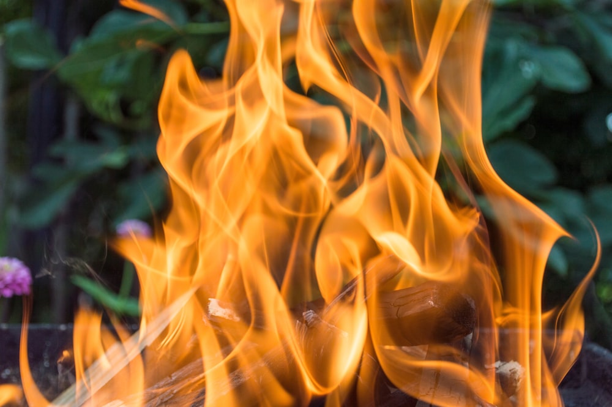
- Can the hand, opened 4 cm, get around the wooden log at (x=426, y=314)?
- No
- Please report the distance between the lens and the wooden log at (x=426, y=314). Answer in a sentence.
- From the lens, the wooden log at (x=426, y=314) is about 81.0 cm away.
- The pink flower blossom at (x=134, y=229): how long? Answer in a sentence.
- At its longest, the pink flower blossom at (x=134, y=229) measures roughly 4.8 cm.
